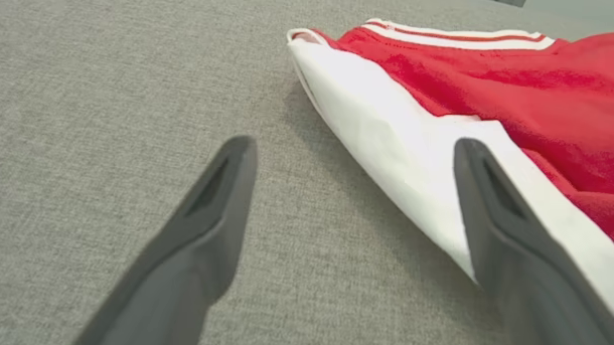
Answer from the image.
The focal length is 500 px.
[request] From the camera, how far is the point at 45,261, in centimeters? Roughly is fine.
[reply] approx. 17 centimeters
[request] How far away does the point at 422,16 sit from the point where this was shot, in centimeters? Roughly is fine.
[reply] approx. 33 centimeters
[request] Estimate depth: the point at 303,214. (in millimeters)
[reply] approx. 197 millimeters
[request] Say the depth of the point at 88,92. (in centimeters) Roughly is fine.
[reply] approx. 23 centimeters
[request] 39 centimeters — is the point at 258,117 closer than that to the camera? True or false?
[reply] true
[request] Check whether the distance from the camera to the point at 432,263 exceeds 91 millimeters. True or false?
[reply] true
